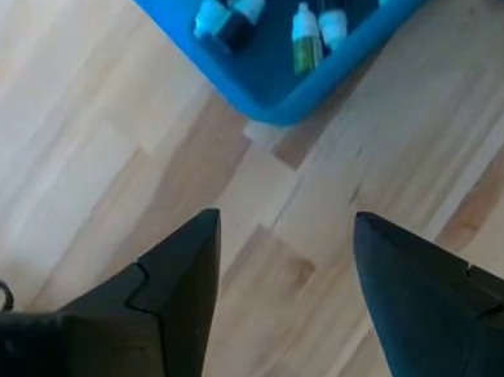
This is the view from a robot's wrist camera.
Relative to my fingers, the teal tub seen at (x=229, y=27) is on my left.
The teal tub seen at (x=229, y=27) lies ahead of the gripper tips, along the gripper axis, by 18.0 cm.
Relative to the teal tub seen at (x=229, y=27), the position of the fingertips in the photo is lower.
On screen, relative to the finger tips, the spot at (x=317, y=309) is lower.
